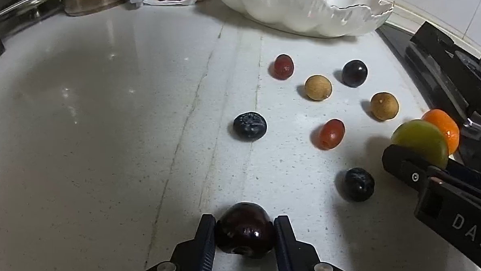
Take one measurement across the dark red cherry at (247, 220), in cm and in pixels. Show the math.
Physical span ≈ 2.6 cm
Edges: (242, 255), (250, 202)
Span in the image = √((250 − 242)² + (255 − 202)²) = 54 px
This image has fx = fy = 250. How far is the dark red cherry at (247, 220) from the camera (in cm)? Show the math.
Distance from the camera = focal length × physical span / span in the image = 250 × 2.6 / 54 = 12.0 cm
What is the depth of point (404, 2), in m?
0.40
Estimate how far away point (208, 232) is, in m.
0.10
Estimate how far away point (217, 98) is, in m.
0.20
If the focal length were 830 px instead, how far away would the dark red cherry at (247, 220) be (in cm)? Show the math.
Distance from the camera = focal length × physical span / span in the image = 830 × 2.6 / 54 = 40.0 cm
